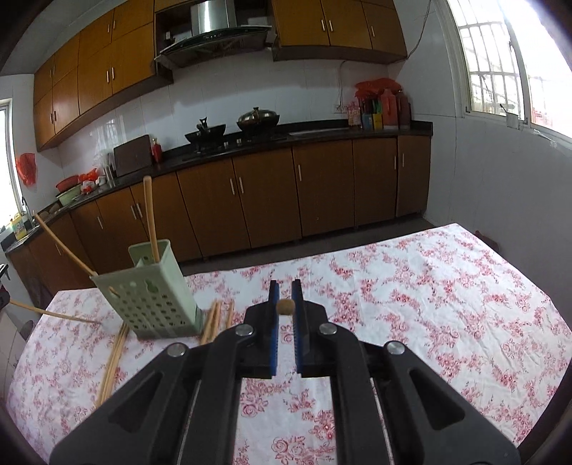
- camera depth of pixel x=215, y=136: 1356 mm
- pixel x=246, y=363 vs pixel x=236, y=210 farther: pixel x=236, y=210
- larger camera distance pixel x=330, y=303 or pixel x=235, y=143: pixel x=235, y=143
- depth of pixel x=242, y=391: 207 mm
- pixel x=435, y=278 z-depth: 320 mm
